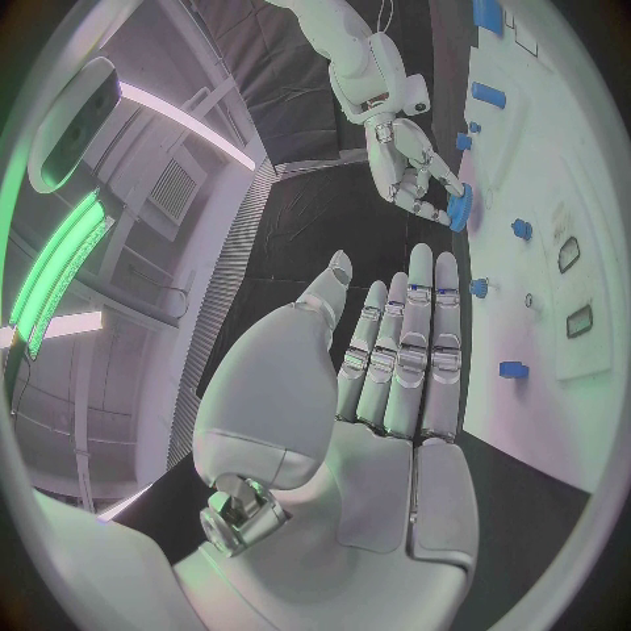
Between the surface at column 278, row 125 and the surface at column 239, row 258, the one lying at greater depth is the surface at column 239, row 258.
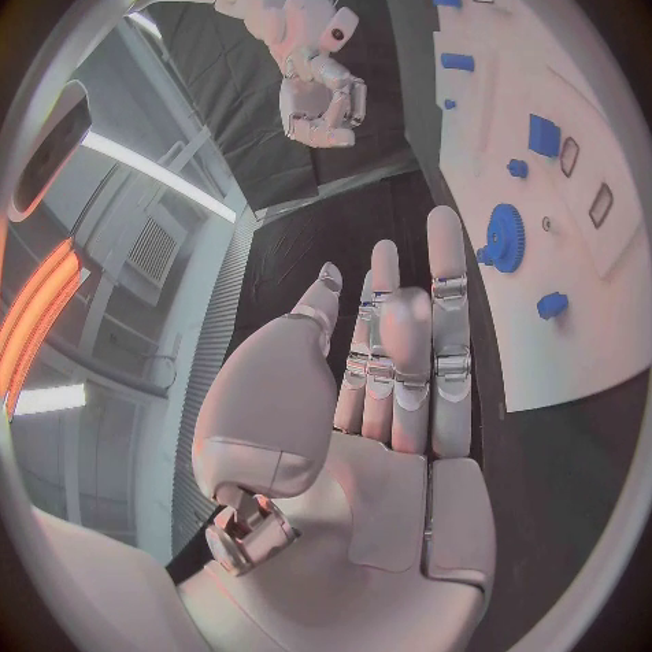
Between the surface at column 215, row 289 and the surface at column 271, row 200, the one lying at greater depth is the surface at column 215, row 289.
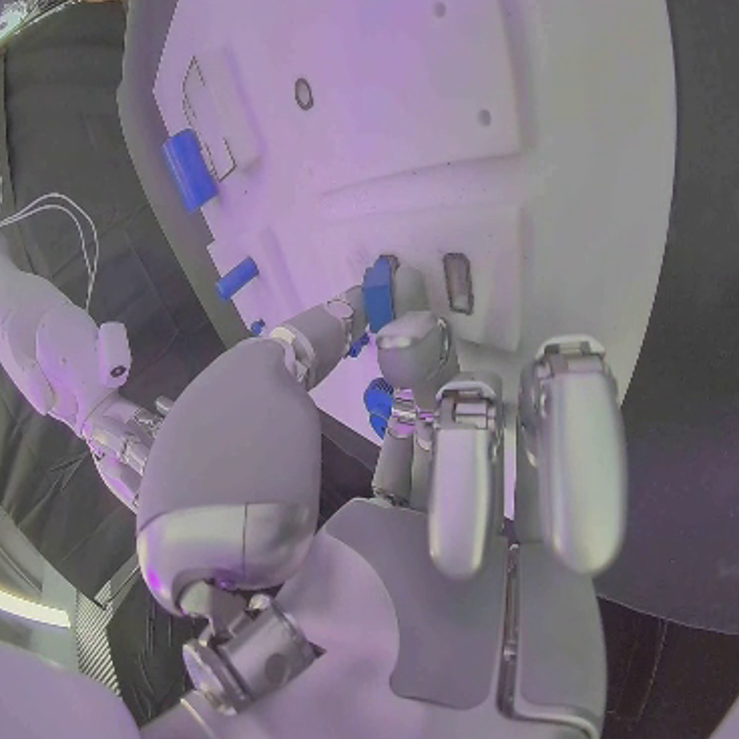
Between the surface at column 221, row 143 and the surface at column 601, row 294, the one lying at greater depth is the surface at column 221, row 143.
